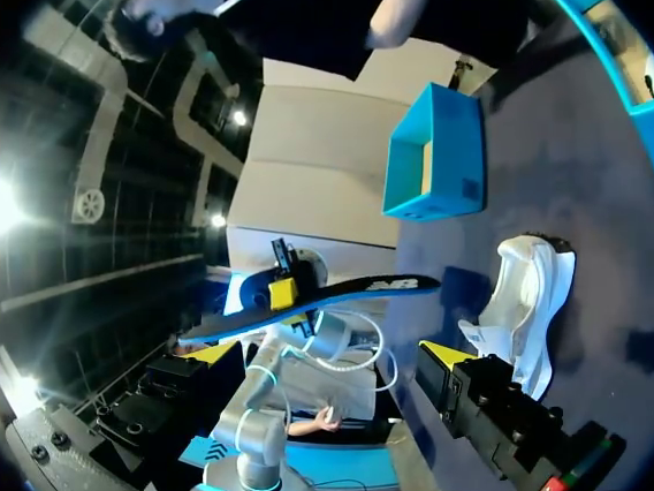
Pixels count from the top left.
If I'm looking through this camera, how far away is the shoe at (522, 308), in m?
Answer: 0.270 meters
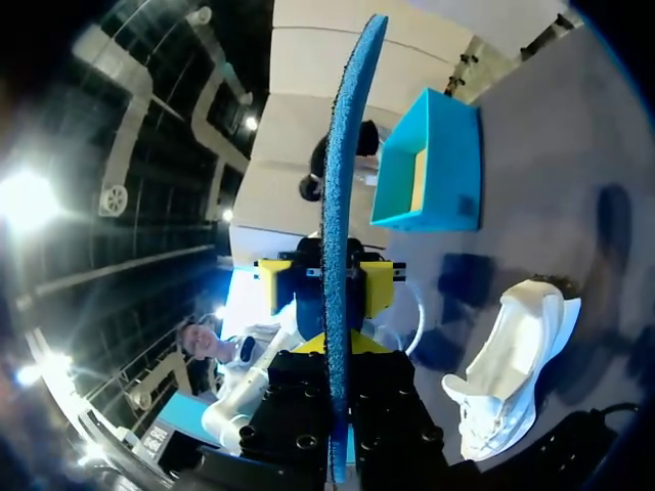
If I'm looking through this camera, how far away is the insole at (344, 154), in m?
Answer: 0.058 meters
